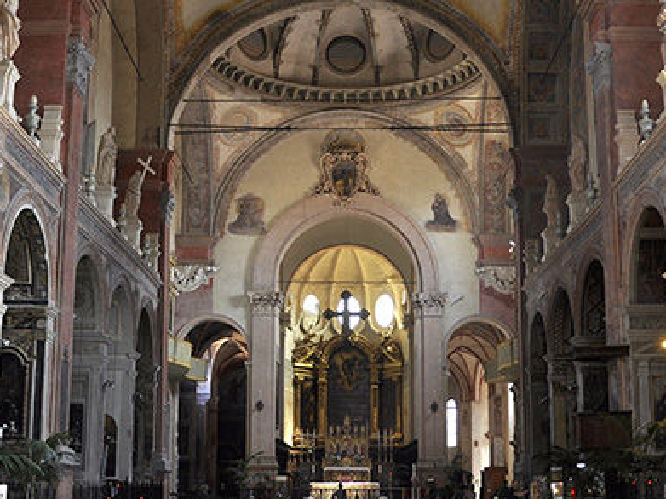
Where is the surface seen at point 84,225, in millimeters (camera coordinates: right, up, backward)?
(-4737, 457, -21060)

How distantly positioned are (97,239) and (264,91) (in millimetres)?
14432

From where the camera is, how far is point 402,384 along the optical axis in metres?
43.9

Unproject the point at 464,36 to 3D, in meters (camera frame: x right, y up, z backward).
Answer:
(3.33, 5.40, -27.81)

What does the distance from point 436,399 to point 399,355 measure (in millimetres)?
7992

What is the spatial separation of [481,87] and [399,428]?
50.0 ft

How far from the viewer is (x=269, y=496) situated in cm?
3475

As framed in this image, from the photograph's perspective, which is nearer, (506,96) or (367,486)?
(506,96)

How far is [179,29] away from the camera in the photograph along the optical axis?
27.4 m

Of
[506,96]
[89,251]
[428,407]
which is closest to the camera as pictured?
[89,251]

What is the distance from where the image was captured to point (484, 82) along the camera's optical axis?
34.4 meters

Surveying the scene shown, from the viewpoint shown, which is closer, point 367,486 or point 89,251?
point 89,251

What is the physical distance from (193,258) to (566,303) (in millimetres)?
16095

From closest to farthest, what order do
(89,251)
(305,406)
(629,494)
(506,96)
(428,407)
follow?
(629,494) → (89,251) → (506,96) → (428,407) → (305,406)

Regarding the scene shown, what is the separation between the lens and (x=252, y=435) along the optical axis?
3614 cm

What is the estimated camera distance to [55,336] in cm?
1859

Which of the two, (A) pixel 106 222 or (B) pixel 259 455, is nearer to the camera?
(A) pixel 106 222

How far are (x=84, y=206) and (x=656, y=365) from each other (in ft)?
35.2

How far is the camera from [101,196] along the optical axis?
23.6 m

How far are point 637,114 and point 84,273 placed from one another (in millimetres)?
11261

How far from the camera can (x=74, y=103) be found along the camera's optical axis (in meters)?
19.5

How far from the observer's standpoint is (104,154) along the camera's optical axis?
80.1 feet

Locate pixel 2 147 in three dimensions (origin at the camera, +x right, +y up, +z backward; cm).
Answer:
(-487, 151, -1628)
